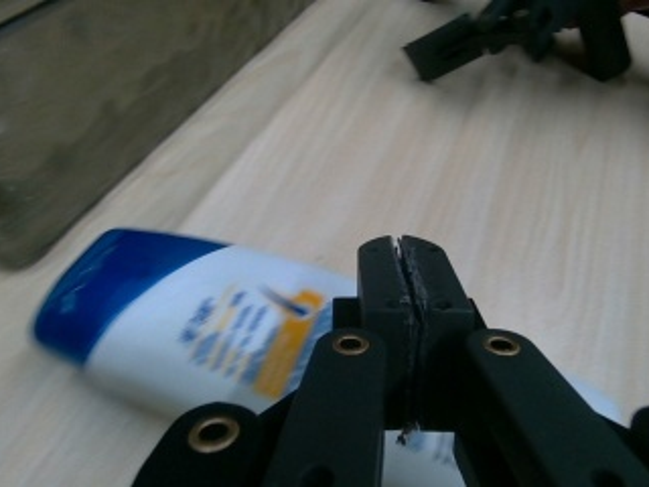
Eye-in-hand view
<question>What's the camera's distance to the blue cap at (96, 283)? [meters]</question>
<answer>Approx. 0.132 m</answer>
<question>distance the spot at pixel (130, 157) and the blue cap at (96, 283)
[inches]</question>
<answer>Approx. 2.9 in</answer>
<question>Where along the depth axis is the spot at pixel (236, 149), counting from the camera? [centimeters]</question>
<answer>Approx. 20.9 cm</answer>
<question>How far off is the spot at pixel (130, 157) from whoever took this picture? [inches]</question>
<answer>Approx. 7.4 in</answer>
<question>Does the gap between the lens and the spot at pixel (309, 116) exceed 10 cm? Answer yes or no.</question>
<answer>Yes</answer>
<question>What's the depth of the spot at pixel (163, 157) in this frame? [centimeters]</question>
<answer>Approx. 20.1 cm</answer>
